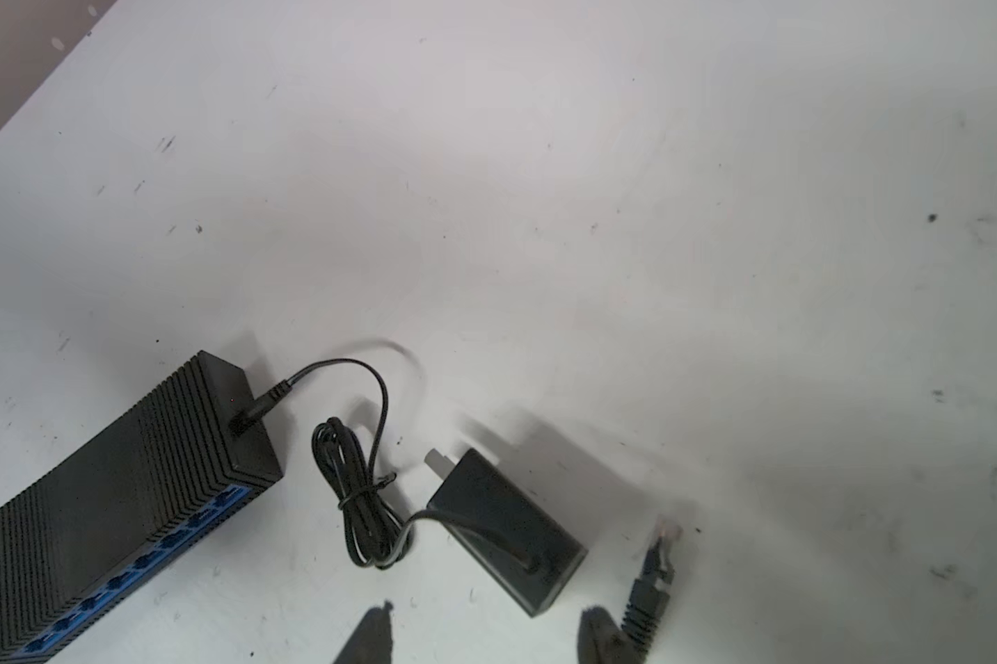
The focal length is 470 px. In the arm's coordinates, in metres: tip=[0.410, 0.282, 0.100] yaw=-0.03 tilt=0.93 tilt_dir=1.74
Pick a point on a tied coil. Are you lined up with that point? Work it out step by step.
Tied coil: at (354, 502)
Spot straight below the gripper: (526, 618)
Gap right in the image ≈ -0.073 m
Gap up in the image ≈ 0.038 m
Image right, in the arm's axes = (cos(yaw), sin(yaw)) = (cos(-0.03), sin(-0.03)) = (1.000, -0.030)
Image up, in the arm's axes = (-sin(yaw), cos(yaw)) = (0.030, 1.000)
Move = gap right * image right + gap up * image up = -0.073 * (1.000, -0.030) + 0.038 * (0.030, 1.000) = (-0.072, 0.040) m
New position = tip + move = (0.410, 0.282) + (-0.072, 0.040) = (0.338, 0.322) m
Length of the move = sqrt((-0.072)^2 + 0.040^2) = 0.082 m
Lined up (within 0.02 m)? 0.082 >= 0.02, so no
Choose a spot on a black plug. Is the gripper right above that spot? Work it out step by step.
Black plug: at (652, 580)
Spot straight below the gripper: (526, 618)
Gap right in the image ≈ 0.039 m
Gap up in the image ≈ 0.009 m
Image right, in the arm's axes = (cos(yaw), sin(yaw)) = (cos(-0.03), sin(-0.03)) = (1.000, -0.030)
Image up, in the arm's axes = (-sin(yaw), cos(yaw)) = (0.030, 1.000)
Move = gap right * image right + gap up * image up = 0.039 * (1.000, -0.030) + 0.009 * (0.030, 1.000) = (0.039, 0.008) m
New position = tip + move = (0.410, 0.282) + (0.039, 0.008) = (0.449, 0.290) m
Length of the move = sqrt(0.039^2 + 0.008^2) = 0.040 m
Lined up (within 0.02 m)? 0.040 >= 0.02, so no
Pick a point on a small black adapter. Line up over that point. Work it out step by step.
Small black adapter: at (507, 530)
Spot straight below the gripper: (526, 618)
Gap right in the image ≈ -0.005 m
Gap up in the image ≈ 0.024 m
Image right, in the arm's axes = (cos(yaw), sin(yaw)) = (cos(-0.03), sin(-0.03)) = (1.000, -0.030)
Image up, in the arm's axes = (-sin(yaw), cos(yaw)) = (0.030, 1.000)
Move = gap right * image right + gap up * image up = -0.005 * (1.000, -0.030) + 0.024 * (0.030, 1.000) = (-0.004, 0.024) m
New position = tip + move = (0.410, 0.282) + (-0.004, 0.024) = (0.406, 0.306) m
Length of the move = sqrt((-0.004)^2 + 0.024^2) = 0.024 m
Lined up already (within 0.02 m)? 0.024 >= 0.02, so no
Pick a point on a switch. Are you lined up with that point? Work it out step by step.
Switch: at (109, 516)
Spot straight below the gripper: (526, 618)
Gap right in the image ≈ -0.187 m
Gap up in the image ≈ 0.036 m
Image right, in the arm's axes = (cos(yaw), sin(yaw)) = (cos(-0.03), sin(-0.03)) = (1.000, -0.030)
Image up, in the arm's axes = (-sin(yaw), cos(yaw)) = (0.030, 1.000)
Move = gap right * image right + gap up * image up = -0.187 * (1.000, -0.030) + 0.036 * (0.030, 1.000) = (-0.186, 0.042) m
New position = tip + move = (0.410, 0.282) + (-0.186, 0.042) = (0.224, 0.324) m
Length of the move = sqrt((-0.186)^2 + 0.042^2) = 0.191 m
Lined up (within 0.02 m)? 0.191 >= 0.02, so no
